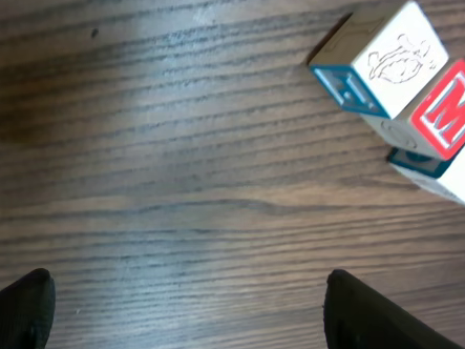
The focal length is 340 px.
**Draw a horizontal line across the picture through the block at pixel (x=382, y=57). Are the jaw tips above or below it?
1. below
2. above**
1. below

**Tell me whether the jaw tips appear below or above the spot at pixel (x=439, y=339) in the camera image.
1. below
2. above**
2. above

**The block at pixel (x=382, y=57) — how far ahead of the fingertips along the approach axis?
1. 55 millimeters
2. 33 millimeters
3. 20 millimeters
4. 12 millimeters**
1. 55 millimeters

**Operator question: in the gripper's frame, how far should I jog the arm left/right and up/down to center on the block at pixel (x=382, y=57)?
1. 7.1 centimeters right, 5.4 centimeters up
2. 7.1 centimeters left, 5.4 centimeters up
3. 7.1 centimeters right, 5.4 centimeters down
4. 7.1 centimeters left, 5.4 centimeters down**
1. 7.1 centimeters right, 5.4 centimeters up

